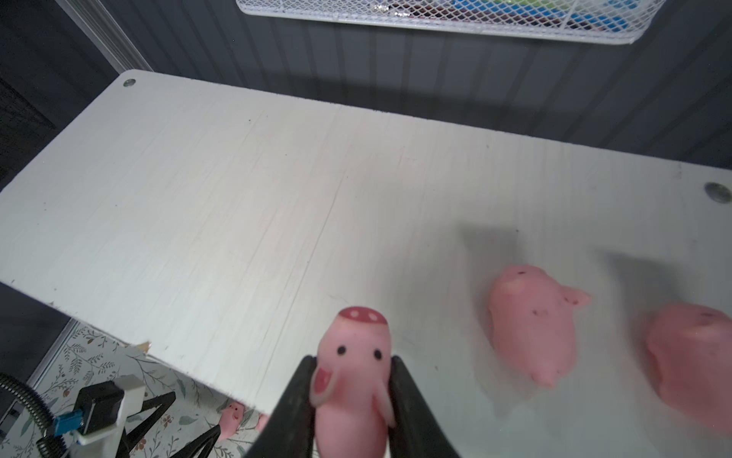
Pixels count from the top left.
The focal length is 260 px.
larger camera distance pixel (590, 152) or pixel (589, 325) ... pixel (590, 152)
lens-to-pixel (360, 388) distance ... 2.9 in
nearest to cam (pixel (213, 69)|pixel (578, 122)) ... pixel (578, 122)
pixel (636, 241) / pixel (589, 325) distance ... 2.3 in
